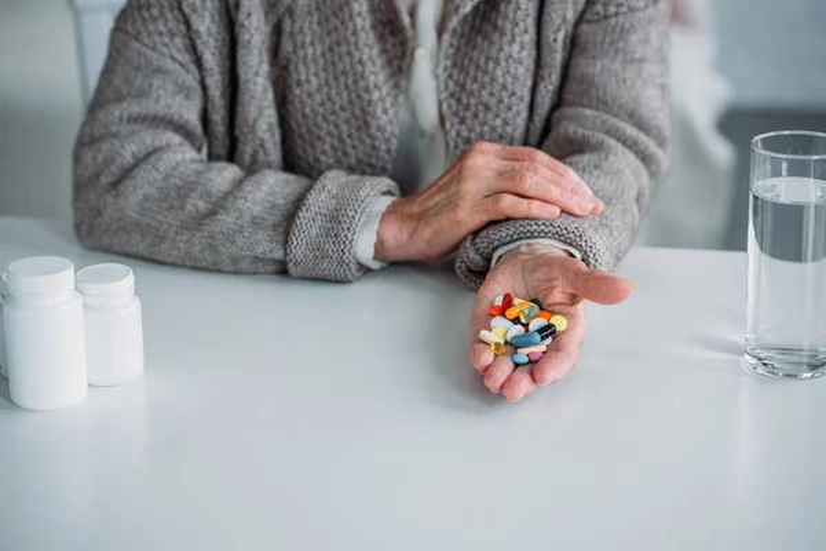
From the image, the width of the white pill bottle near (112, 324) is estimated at 4 centimeters.
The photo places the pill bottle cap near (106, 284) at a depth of 128 centimeters.
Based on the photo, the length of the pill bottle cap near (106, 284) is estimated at 4 centimeters.
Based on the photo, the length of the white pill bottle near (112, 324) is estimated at 9 centimeters.
